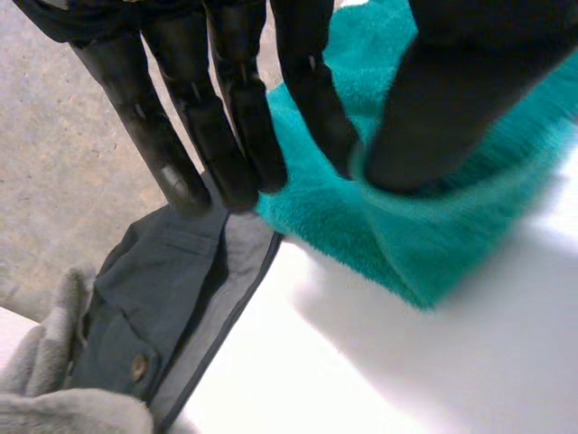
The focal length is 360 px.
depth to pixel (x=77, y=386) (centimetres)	30.1
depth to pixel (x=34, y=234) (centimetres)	57.4
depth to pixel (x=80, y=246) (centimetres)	60.3
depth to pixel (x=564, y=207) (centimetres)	12.2
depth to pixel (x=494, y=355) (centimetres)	11.1
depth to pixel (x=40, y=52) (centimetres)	52.8
